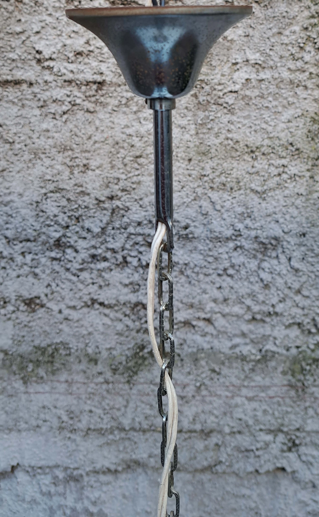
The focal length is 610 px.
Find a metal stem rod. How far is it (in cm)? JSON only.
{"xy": [163, 164], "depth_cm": 37.2}
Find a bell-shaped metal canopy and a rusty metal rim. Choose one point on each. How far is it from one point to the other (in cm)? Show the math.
Bell-shaped metal canopy: pixel (160, 41), depth ≈ 33.6 cm
Rusty metal rim: pixel (160, 10), depth ≈ 32.0 cm
Gap in the image plane ≈ 1.1 cm
Depth gap = 33.6 − 32.0 = 1.6 cm
Distance = √(gap in the image plane² + depth gap²) = √(1.1² + 1.6²) = 1.9 cm
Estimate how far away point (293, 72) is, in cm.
49.9
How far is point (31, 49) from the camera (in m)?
0.500
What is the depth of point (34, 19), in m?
0.493
